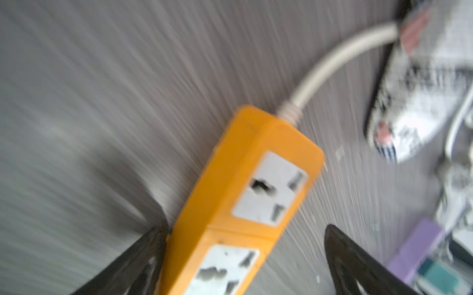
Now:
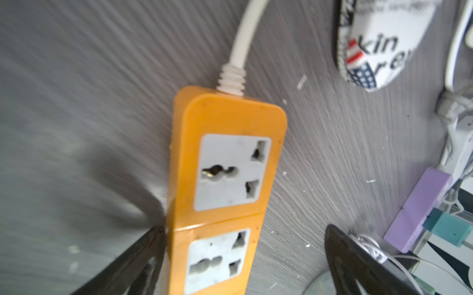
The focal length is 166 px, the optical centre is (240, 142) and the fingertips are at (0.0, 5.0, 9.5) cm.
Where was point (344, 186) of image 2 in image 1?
[354, 229]
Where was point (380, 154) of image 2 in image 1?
[386, 204]
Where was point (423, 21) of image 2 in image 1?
[435, 121]
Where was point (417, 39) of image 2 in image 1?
[431, 134]
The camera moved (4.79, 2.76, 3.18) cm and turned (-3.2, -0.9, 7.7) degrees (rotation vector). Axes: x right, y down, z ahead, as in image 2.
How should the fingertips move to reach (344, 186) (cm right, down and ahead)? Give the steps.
Match in image 1: (354, 229)
Lens distortion: small
Without the rotation = (354, 229) rotated by (3.2, 0.9, -7.7) degrees = (365, 203)
Parallax in x = 365 - 344 = 21 px
Pixels from centre = 365 - 240 = 125 px
Depth = (focal length * move right - pixels from centre * move ahead) / parallax = (166 * 4.79 - 125 * 3.18) / 21 = (795.14 - 397.5) / 21 = 397.64 / 21 = 18.9 cm
Right of the camera ≈ 11.9 cm
Down from the camera ≈ 4.8 cm
Offset = (right, down, depth) - fingertips = (11.9, 4.8, 18.9) - (0.0, 5.0, 9.5) = (11.9, -0.2, 9.4) cm
Between the fingers? no
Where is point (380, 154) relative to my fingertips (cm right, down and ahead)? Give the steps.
Match in image 1: (386, 204)
Lens distortion: small, but non-square pixels can throw off triangulation
Depth by eye ≈ 19.8 cm
Right of the camera = (x - centre x) * depth / focal length = (380 - 240) * 19.8 / 166 = 16.7 cm
Down from the camera = (y - centre y) * depth / focal length = (154 - 142) * 19.8 / 166 = 1.4 cm
Offset = (right, down, depth) - fingertips = (16.7, 1.4, 19.8) - (0.0, 5.0, 9.5) = (16.7, -3.6, 10.3) cm
Between the fingers? no
